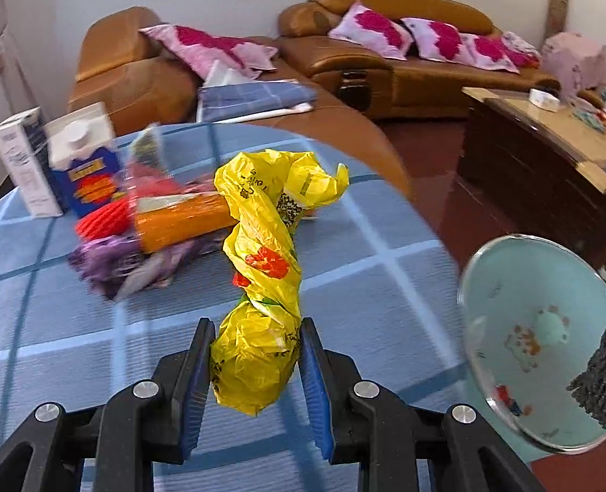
which is nearer, pixel (362,136) or pixel (89,272)
Answer in a sentence. Out of pixel (362,136) and pixel (89,272), closest to the camera is pixel (89,272).
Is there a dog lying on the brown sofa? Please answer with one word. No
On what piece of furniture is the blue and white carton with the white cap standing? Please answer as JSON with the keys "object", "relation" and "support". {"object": "carton", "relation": "on", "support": "table"}
Please determine how far apart pixel (89,272) and the twisted yellow plastic bag near (265,247) are. In metres, please. Reply in plain English. Straight-line distance, pixel (89,272) to the twisted yellow plastic bag near (265,247): 0.151 meters.
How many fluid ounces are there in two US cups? 16 US fluid ounces
Is pixel (423,280) or the twisted yellow plastic bag near (265,247) the nearer one? Answer in a sentence. From the camera's viewpoint, the closer of pixel (423,280) and the twisted yellow plastic bag near (265,247) is the twisted yellow plastic bag near (265,247).
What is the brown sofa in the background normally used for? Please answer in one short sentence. It is normally used for sitting and resting.
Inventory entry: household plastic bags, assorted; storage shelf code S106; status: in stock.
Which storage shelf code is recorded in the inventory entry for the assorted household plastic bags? Shelf code S106
